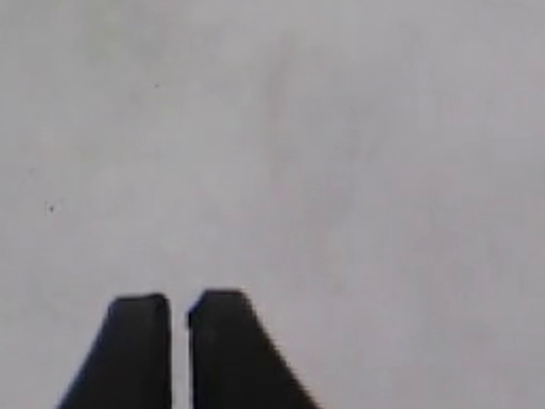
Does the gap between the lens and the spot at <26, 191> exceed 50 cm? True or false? false
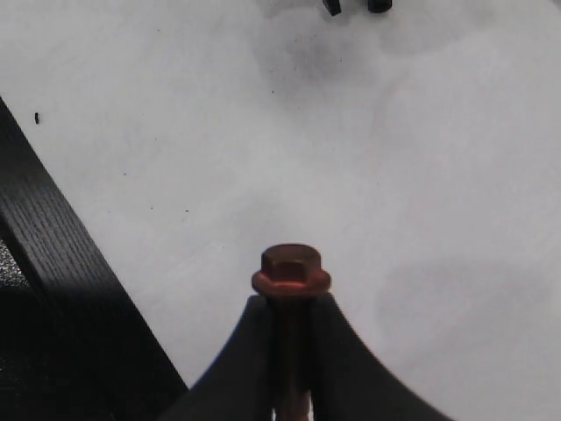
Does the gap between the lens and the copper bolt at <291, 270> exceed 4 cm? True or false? true
